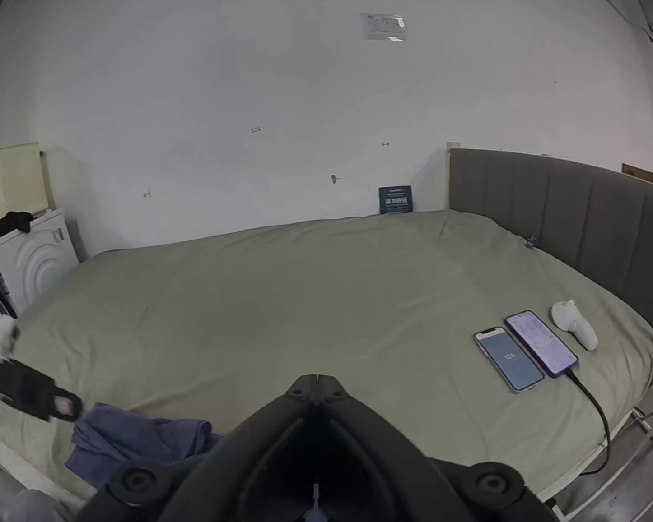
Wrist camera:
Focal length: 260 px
1. Let me know the depth of the surface at (398, 176).
1215mm
2. Which is nearer to the camera, would you say: the surface at (226, 249) or the surface at (294, 260)?
the surface at (294, 260)
3. Compute the depth of the surface at (303, 114) in camera coordinates.
1061mm
4. What is the depth value of the surface at (445, 294)?
520mm
5. distance camera the surface at (408, 354)
390mm
6. The surface at (294, 260) from the surface at (226, 249), distance?
324mm
7. Does the surface at (244, 236) sit beyond the 1800mm mark from the camera?
no
8. how far between the surface at (244, 236) and the surface at (408, 354)
879mm
